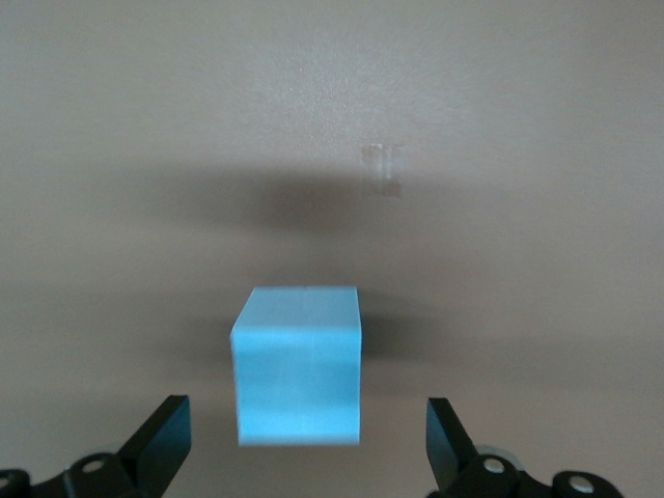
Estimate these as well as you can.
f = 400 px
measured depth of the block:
19.5 cm
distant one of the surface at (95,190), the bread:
not found
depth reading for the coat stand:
no coat stand in view
